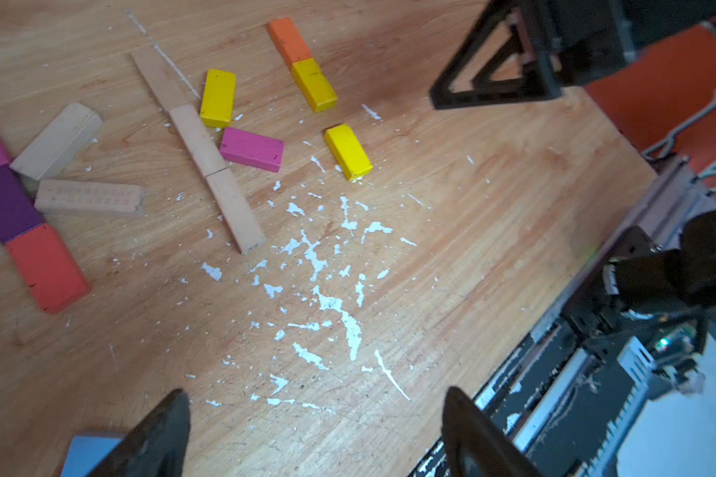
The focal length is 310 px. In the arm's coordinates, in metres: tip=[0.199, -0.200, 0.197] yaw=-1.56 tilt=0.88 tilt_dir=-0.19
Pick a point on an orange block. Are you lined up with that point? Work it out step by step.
Orange block: at (53, 276)
Spot straight below the gripper: (264, 377)
Gap right in the image ≈ -0.164 m
Gap up in the image ≈ 0.068 m
Image right, in the arm's axes = (cos(yaw), sin(yaw)) = (cos(-1.56), sin(-1.56)) = (0.011, -1.000)
Image up, in the arm's axes = (-sin(yaw), cos(yaw)) = (1.000, 0.011)
Move = gap right × image right + gap up × image up = -0.164 × (0.011, -1.000) + 0.068 × (1.000, 0.011) = (0.066, 0.165) m
Target = tip + move = (0.199, -0.200) + (0.066, 0.165) = (0.265, -0.035) m
Distance to move = √(0.066² + 0.165²) = 0.178 m
Lined up (within 0.02 m)? 0.178 ≥ 0.02, so no
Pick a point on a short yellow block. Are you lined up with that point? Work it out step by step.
Short yellow block: at (355, 163)
Spot straight below the gripper: (264, 377)
Gap right in the image ≈ 0.083 m
Gap up in the image ≈ 0.198 m
Image right, in the arm's axes = (cos(yaw), sin(yaw)) = (cos(-1.56), sin(-1.56)) = (0.011, -1.000)
Image up, in the arm's axes = (-sin(yaw), cos(yaw)) = (1.000, 0.011)
Move = gap right × image right + gap up × image up = 0.083 × (0.011, -1.000) + 0.198 × (1.000, 0.011) = (0.199, -0.081) m
Target = tip + move = (0.199, -0.200) + (0.199, -0.081) = (0.398, -0.281) m
Distance to move = √(0.199² + (-0.081)²) = 0.215 m
Lined up (within 0.02 m)? 0.215 ≥ 0.02, so no
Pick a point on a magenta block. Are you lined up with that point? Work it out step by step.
Magenta block: at (248, 148)
Spot straight below the gripper: (264, 377)
Gap right in the image ≈ -0.030 m
Gap up in the image ≈ 0.195 m
Image right, in the arm's axes = (cos(yaw), sin(yaw)) = (cos(-1.56), sin(-1.56)) = (0.011, -1.000)
Image up, in the arm's axes = (-sin(yaw), cos(yaw)) = (1.000, 0.011)
Move = gap right × image right + gap up × image up = -0.030 × (0.011, -1.000) + 0.195 × (1.000, 0.011) = (0.195, 0.032) m
Target = tip + move = (0.199, -0.200) + (0.195, 0.032) = (0.394, -0.168) m
Distance to move = √(0.195² + 0.032²) = 0.198 m
Lined up (within 0.02 m)? 0.198 ≥ 0.02, so no
